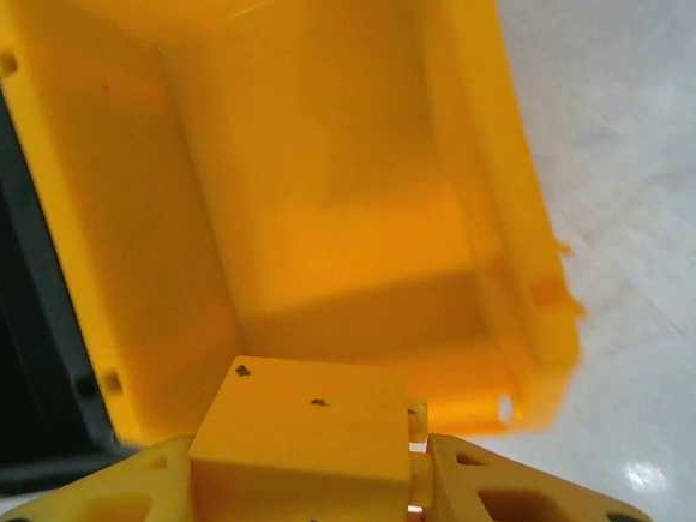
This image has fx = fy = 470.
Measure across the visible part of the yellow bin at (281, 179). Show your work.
Actual size ≈ 12.3 cm
Edge pixels: (49, 221), (543, 206)
Apparent size = √((543 − 49)² + (221 − 206)²) = 494 px
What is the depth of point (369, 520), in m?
0.07
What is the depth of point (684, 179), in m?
0.16
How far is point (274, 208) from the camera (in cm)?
19.0
